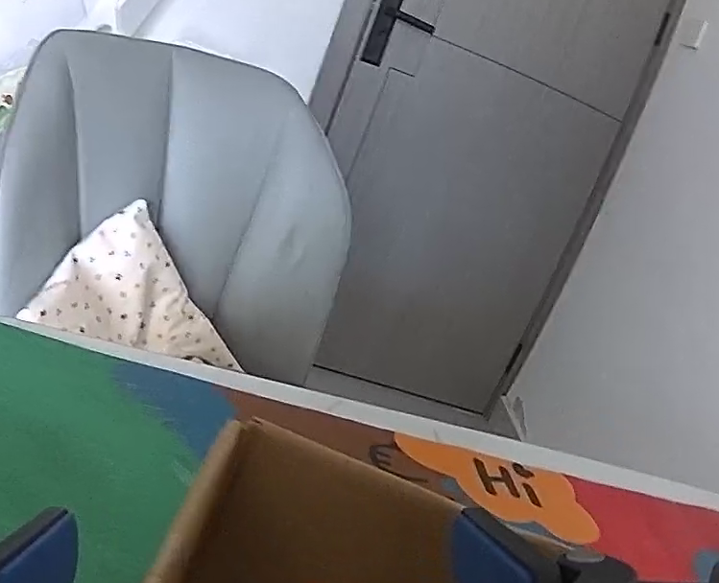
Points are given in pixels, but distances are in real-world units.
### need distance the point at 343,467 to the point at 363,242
Around 1.75 meters

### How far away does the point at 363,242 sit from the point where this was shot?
Around 2.01 meters

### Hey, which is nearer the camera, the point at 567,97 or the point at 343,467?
The point at 343,467

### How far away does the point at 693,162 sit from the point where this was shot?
Around 1.64 meters

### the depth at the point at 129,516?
Around 0.33 meters

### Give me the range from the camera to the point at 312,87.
Around 1.82 meters

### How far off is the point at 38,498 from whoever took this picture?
Around 0.32 meters

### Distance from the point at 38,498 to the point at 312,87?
Around 1.63 meters

